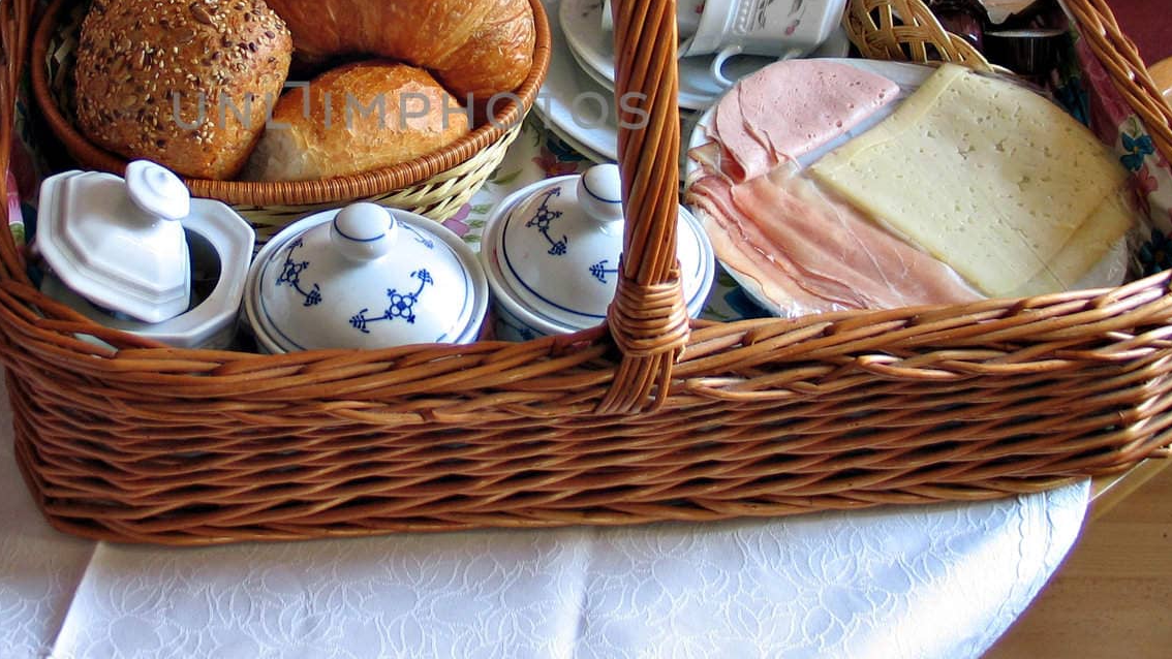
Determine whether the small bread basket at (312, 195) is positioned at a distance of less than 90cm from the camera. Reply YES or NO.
YES.
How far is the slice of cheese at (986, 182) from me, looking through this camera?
I'd say 77.9cm.
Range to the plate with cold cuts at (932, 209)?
That's 76.6cm.
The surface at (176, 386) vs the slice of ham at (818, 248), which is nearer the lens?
The surface at (176, 386) is nearer.
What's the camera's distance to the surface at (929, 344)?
I'd estimate 65.1cm.
